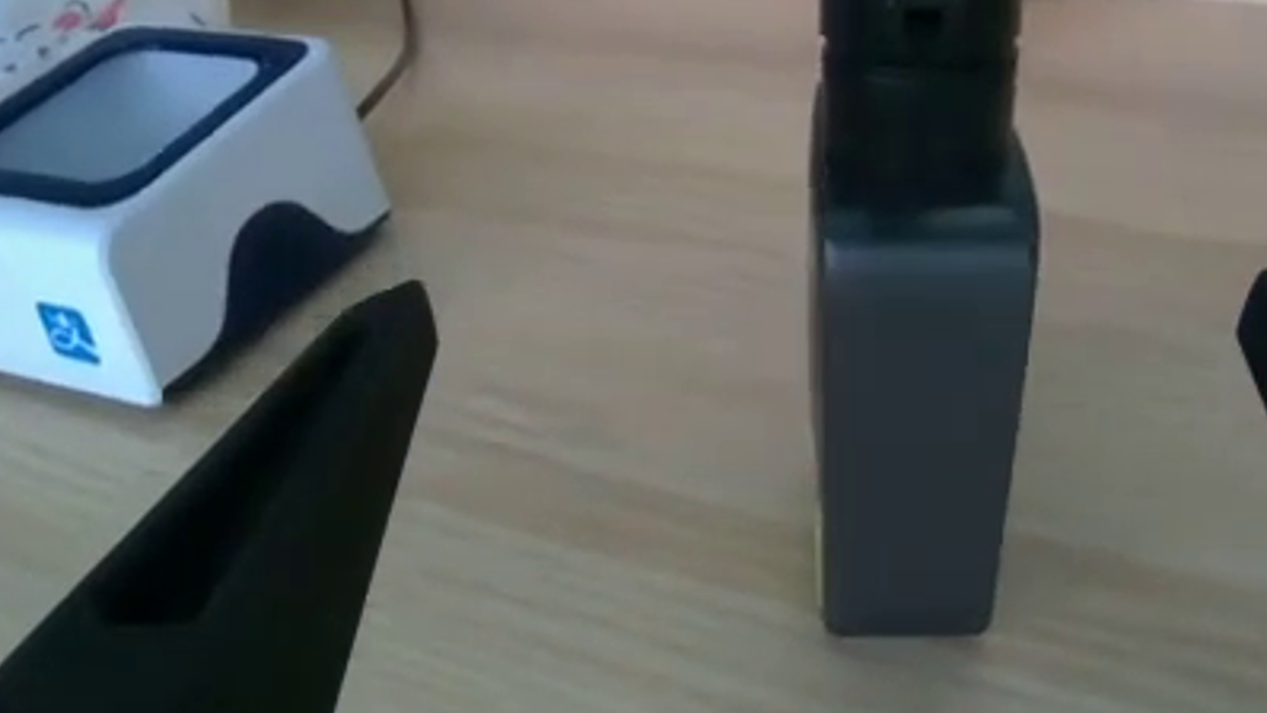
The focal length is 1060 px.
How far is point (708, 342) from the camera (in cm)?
31.7
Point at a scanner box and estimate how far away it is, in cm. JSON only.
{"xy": [113, 227], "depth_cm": 27.3}
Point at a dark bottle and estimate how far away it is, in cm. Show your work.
Location: (924, 224)
Opposite edges: (813, 270), (1036, 270)
Span in the image = 1036 − 813 = 223 px
True span ≈ 3.3 cm
Distance = focal length × true span ÷ span in the image = 1060 × 3.3 ÷ 223 = 15.7 cm
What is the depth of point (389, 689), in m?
0.230
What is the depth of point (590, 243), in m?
0.366
